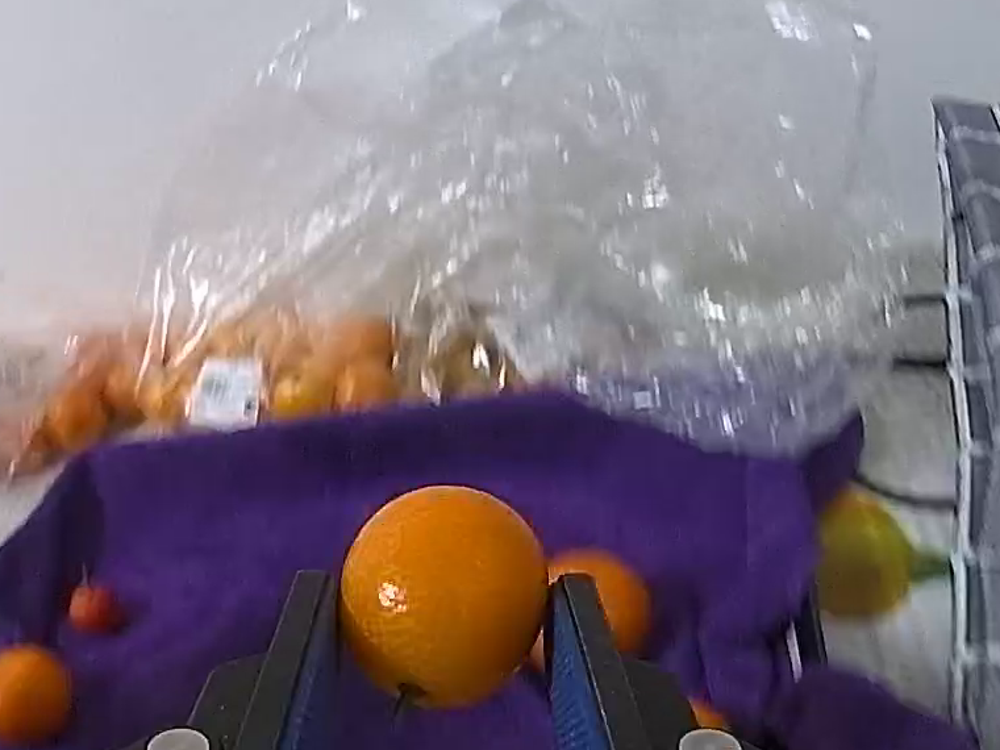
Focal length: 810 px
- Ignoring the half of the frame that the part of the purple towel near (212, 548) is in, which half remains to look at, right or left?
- right
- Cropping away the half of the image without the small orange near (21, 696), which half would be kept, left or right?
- left
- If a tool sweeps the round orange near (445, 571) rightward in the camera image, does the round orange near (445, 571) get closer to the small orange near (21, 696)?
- no
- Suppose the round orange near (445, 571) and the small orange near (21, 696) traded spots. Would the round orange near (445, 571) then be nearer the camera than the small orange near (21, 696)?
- no
